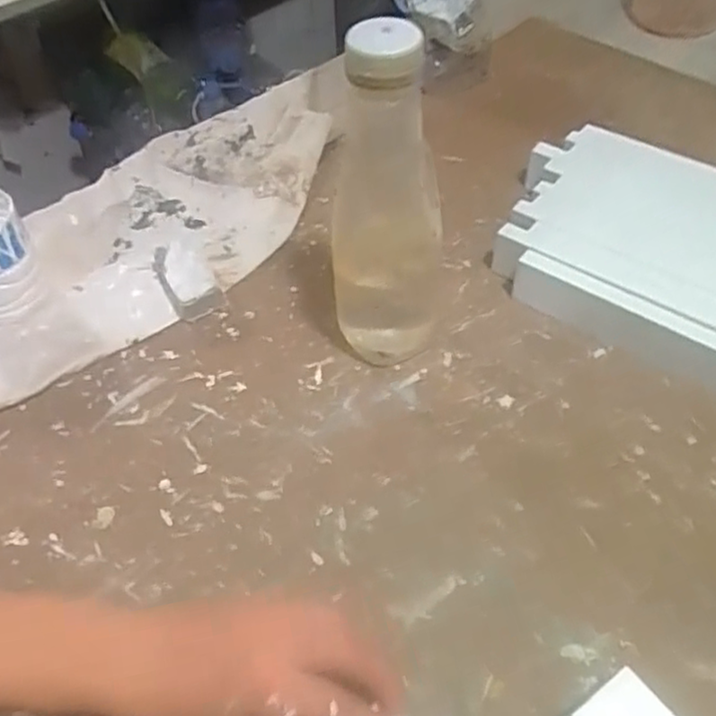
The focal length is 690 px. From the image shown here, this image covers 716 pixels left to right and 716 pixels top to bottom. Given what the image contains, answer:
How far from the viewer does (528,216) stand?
54.9 cm

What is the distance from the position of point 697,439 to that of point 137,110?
1299mm

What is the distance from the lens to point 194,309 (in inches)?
21.38

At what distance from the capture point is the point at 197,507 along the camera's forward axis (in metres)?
0.44

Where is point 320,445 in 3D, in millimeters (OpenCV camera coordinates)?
(-26, 60, 470)

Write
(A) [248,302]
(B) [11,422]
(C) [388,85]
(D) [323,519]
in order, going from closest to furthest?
(C) [388,85] < (D) [323,519] < (B) [11,422] < (A) [248,302]

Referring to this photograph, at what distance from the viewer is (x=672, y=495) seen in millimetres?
437

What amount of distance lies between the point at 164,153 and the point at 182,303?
22.5cm

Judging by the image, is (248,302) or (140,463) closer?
(140,463)

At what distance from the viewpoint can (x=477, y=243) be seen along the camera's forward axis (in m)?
0.59

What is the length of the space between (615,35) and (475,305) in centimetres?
47.2

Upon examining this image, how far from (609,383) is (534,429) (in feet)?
0.23

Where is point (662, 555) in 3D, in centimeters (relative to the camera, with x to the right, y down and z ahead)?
(18.2, 11.8, 41.1)

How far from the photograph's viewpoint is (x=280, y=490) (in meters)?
0.45

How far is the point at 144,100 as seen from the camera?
1398 millimetres

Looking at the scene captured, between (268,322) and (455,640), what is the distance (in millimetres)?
276

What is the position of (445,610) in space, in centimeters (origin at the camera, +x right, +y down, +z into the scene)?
(5.0, 14.6, 39.6)

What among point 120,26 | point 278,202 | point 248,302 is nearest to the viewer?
point 248,302

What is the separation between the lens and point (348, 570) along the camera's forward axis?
16.18 inches

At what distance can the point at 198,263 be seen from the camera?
55.0 centimetres

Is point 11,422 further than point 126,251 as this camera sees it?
No

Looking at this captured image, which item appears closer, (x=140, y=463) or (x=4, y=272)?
(x=140, y=463)

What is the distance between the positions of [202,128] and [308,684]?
1.859 ft
